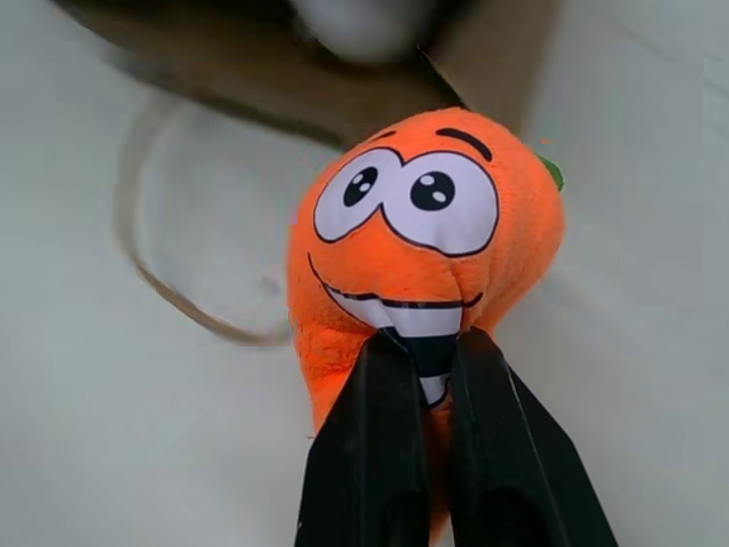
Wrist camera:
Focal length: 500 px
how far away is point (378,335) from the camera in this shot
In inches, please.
3.4
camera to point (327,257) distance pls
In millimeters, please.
91
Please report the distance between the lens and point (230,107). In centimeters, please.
20.9
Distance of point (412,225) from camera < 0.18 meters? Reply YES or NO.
YES
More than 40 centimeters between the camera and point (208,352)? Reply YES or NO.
NO
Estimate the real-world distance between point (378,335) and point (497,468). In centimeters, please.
3.2
